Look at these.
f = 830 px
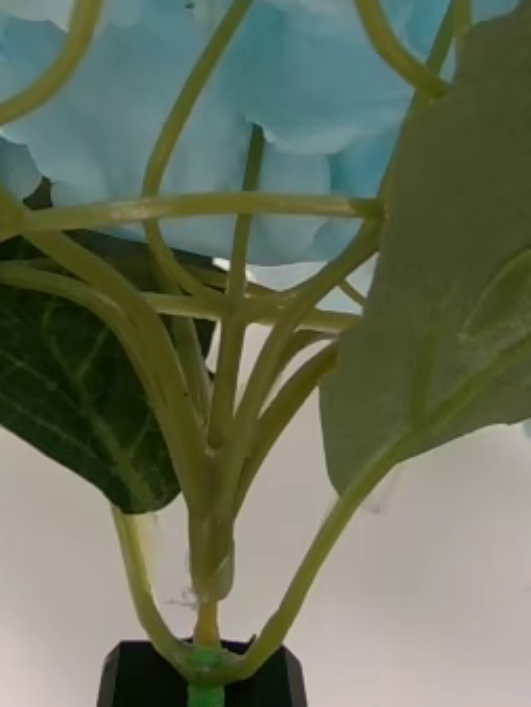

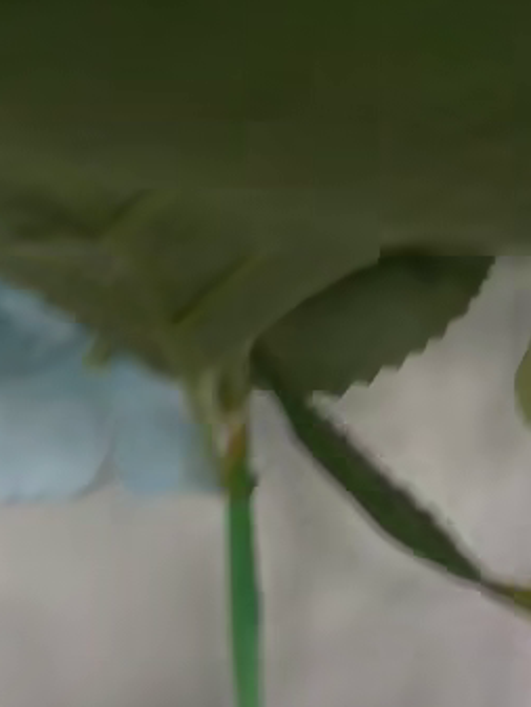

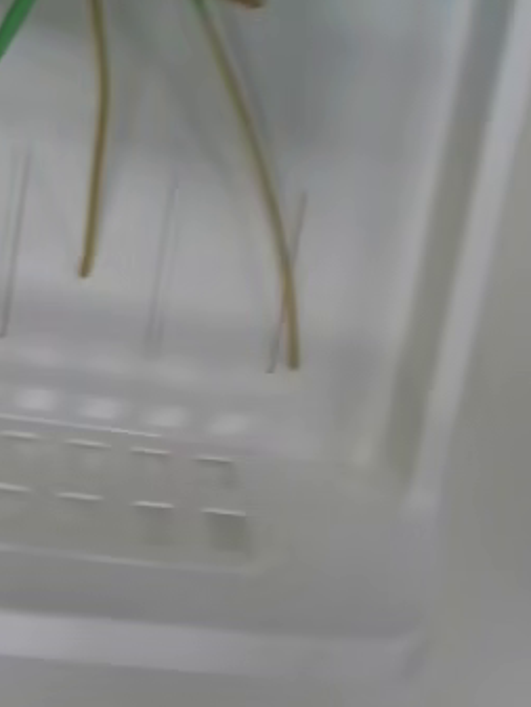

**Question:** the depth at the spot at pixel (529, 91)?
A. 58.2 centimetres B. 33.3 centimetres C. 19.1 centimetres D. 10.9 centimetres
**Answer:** B. 33.3 centimetres

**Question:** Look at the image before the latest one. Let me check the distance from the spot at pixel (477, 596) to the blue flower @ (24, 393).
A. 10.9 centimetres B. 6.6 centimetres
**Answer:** A. 10.9 centimetres

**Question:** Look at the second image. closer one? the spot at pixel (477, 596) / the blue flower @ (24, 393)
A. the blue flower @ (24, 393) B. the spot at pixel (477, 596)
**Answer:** A. the blue flower @ (24, 393)

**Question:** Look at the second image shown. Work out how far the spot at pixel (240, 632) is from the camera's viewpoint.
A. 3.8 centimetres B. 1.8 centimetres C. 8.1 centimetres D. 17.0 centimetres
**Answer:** D. 17.0 centimetres

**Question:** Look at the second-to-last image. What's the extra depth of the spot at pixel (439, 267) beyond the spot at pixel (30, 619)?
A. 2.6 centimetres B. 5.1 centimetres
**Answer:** A. 2.6 centimetres

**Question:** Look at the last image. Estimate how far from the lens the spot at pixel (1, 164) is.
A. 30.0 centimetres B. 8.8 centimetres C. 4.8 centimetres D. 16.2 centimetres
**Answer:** A. 30.0 centimetres

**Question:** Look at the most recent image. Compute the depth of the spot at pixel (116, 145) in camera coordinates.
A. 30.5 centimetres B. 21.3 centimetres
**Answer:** A. 30.5 centimetres

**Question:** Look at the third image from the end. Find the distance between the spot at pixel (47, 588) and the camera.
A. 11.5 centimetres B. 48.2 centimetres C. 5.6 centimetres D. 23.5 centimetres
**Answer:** D. 23.5 centimetres

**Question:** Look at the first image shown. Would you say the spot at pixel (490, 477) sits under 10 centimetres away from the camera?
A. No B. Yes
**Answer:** A. No

